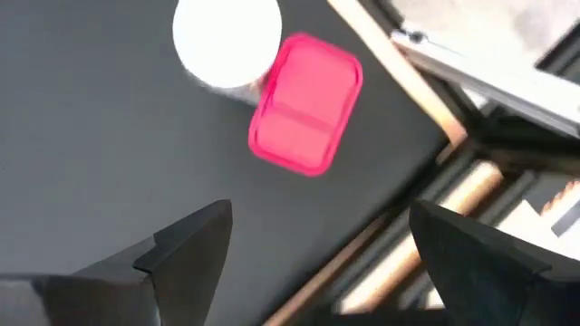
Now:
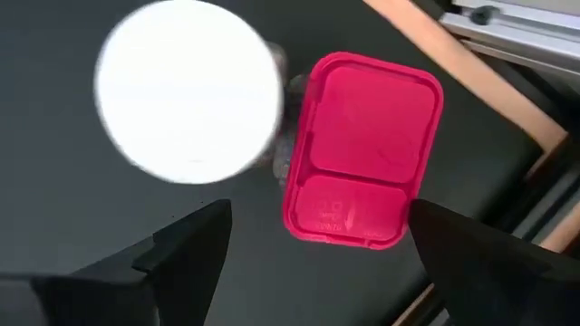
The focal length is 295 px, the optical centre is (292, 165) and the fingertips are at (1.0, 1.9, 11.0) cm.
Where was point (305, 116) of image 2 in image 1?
[274, 72]
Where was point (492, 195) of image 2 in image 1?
[412, 170]
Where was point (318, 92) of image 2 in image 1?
[284, 59]
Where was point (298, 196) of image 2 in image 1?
[261, 121]
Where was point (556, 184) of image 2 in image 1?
[449, 167]
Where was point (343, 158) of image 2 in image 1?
[294, 100]
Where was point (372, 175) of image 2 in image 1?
[310, 114]
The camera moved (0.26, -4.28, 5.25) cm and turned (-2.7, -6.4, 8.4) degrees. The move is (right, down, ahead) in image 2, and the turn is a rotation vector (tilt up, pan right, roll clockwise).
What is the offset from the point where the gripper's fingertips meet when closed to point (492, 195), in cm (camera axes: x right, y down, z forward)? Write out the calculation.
Same point in image 1: (412, 170)
Lens distortion: small
Without the rotation = (412, 170) rotated by (2.7, 6.4, -8.4) degrees = (451, 135)
Parallax in y = 135 - 195 = -60 px
Pixels from centre = 135 - 165 = -30 px
Depth = (focal length × move down - pixels from centre × move ahead) / parallax = (295 × (-4.28) - (-30) × 5.25) / (-60) = (-1262.6 - (-157.5)) / (-60) = -1105.1 / (-60) = 18.4 cm
Right of the camera ≈ 12.7 cm
Down from the camera ≈ 1.8 cm
Offset = (right, down, depth) - fingertips = (12.7, 1.8, 18.4) - (1.0, 1.9, 11.0) = (11.7, -0.1, 7.4) cm
Between the fingers? no
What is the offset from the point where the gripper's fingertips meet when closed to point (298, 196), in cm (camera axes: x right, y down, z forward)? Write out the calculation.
Same point in image 1: (261, 121)
Lens distortion: small
Without the rotation = (261, 121) rotated by (2.7, 6.4, -8.4) degrees = (287, 110)
Parallax in y = 110 - 196 = -86 px
Pixels from centre = 110 - 165 = -55 px
Depth = (focal length × move down - pixels from centre × move ahead) / parallax = (295 × (-4.28) - (-55) × 5.25) / (-86) = (-1262.6 - (-288.75)) / (-86) = -973.85 / (-86) = 11.3 cm
Right of the camera = (x - centre x) × depth / focal length = (298 - 292) × 11.3 / 295 = 0.2 cm
Down from the camera = (y - centre y) × depth / focal length = (196 - 165) × 11.3 / 295 = 1.2 cm
Offset = (right, down, depth) - fingertips = (0.2, 1.2, 11.3) - (1.0, 1.9, 11.0) = (-0.8, -0.7, 0.3) cm
Between the fingers? maybe
